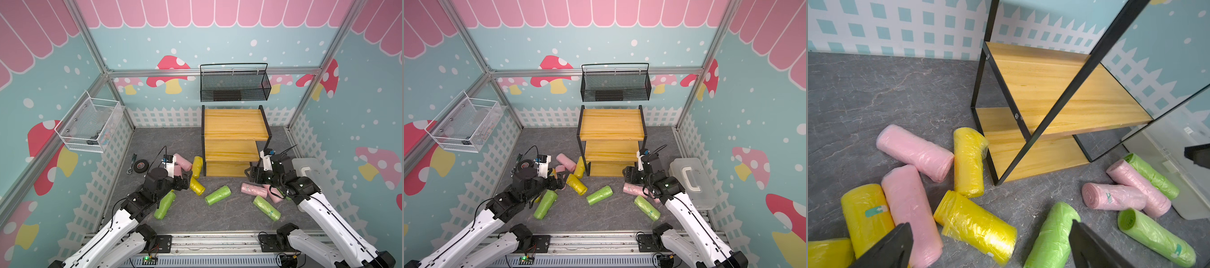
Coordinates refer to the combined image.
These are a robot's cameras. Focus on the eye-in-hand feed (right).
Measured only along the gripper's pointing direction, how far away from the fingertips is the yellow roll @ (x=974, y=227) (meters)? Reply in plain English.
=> Along the gripper's pointing direction, the yellow roll @ (x=974, y=227) lies ahead of the fingertips by 0.106 m.
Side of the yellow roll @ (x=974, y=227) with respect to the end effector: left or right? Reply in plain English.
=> The lateral correction needed for the yellow roll @ (x=974, y=227) is to the left.
